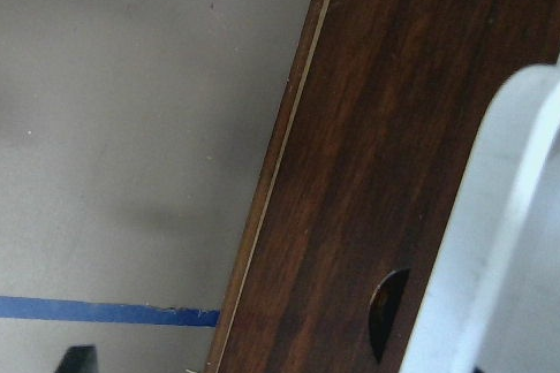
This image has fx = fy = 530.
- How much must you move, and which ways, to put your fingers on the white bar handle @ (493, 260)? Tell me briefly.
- Roughly 4.1 centimeters right, 4.5 centimeters up and 5.4 centimeters back.
